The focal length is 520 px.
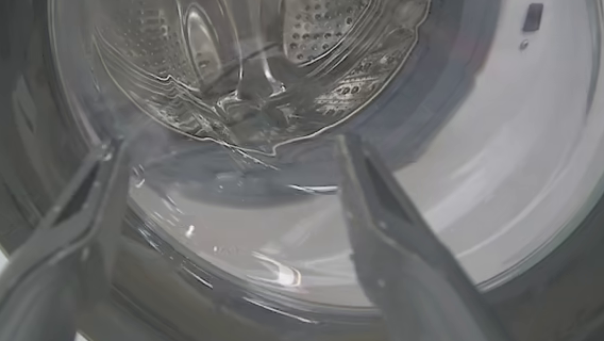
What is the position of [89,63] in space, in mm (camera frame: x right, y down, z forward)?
(-159, -79, 370)

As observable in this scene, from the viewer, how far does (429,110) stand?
0.448m

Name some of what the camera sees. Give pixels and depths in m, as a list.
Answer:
- drum (258, 30): 0.408 m

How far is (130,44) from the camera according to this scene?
385 mm

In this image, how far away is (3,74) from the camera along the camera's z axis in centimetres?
31.7

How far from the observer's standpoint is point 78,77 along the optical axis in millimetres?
364

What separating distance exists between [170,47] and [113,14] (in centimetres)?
5.2

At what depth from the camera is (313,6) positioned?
0.404m

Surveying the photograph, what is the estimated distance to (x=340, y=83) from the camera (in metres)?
0.443

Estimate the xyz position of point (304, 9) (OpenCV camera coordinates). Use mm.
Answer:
(2, -127, 404)

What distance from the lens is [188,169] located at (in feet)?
1.442

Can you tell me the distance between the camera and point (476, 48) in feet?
1.373

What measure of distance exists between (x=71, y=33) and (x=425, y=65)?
0.279 metres
